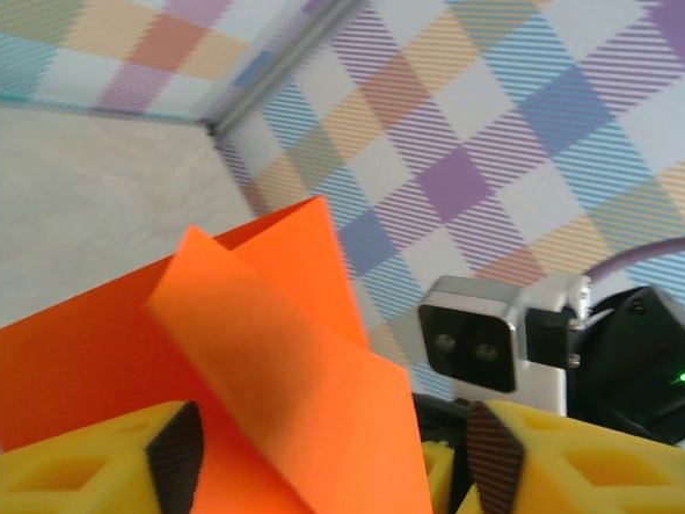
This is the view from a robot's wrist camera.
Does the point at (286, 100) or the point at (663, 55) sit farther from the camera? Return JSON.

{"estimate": "point at (286, 100)"}

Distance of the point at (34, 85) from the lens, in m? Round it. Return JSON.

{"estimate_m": 0.54}

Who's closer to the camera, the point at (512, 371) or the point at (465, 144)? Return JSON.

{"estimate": "point at (512, 371)"}

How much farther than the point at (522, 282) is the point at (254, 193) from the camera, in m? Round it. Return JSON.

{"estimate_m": 0.18}

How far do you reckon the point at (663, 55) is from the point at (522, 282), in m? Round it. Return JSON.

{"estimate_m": 0.34}

